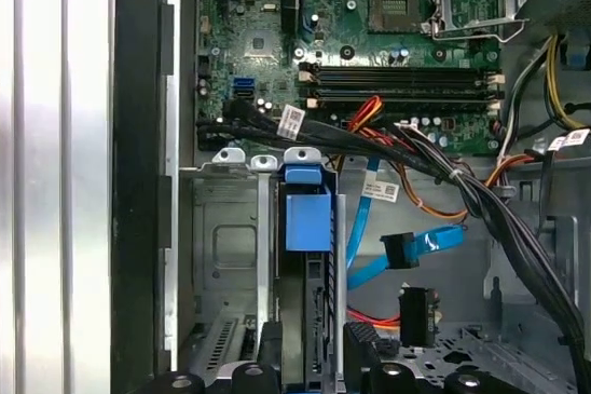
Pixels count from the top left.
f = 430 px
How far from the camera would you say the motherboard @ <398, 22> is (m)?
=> 0.344 meters
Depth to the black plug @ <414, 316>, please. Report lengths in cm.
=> 18.2 centimeters
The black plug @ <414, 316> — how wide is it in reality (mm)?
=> 17 millimeters
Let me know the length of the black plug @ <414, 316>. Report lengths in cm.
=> 2.4 centimeters
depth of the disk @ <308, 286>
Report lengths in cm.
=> 20.4 centimeters
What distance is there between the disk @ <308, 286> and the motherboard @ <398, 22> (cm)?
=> 23.9 centimeters
